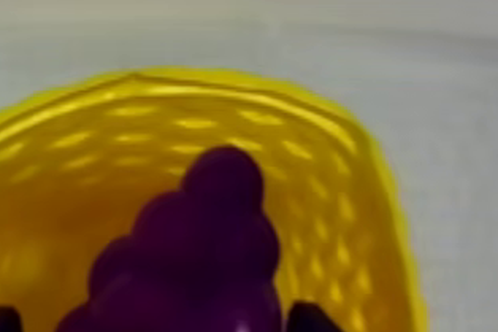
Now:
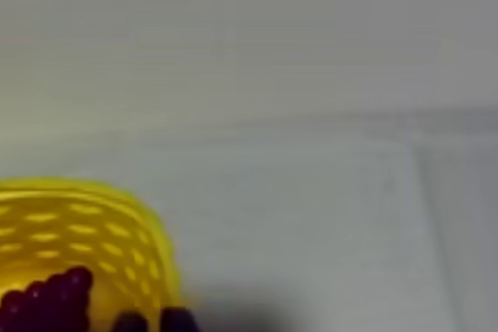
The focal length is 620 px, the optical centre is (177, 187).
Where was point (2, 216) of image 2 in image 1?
[142, 118]
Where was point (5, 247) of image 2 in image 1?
[129, 158]
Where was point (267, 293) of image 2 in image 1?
[428, 239]
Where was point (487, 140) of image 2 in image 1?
out of view
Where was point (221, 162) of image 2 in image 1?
[378, 75]
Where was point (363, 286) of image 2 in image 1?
out of view
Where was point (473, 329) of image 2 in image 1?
out of view
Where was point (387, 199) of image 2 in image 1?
out of view
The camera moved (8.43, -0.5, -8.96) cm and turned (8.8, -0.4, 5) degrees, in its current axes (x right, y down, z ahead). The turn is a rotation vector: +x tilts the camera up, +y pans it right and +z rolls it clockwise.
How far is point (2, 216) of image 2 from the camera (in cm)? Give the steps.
Match in image 1: (142, 118)
Lens distortion: too large to triangulate
Estimated depth ~ 33.4 cm
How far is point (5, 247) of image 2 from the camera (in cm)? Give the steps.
Match in image 1: (129, 158)
Lens distortion: too large to triangulate
Estimated depth ~ 35.8 cm
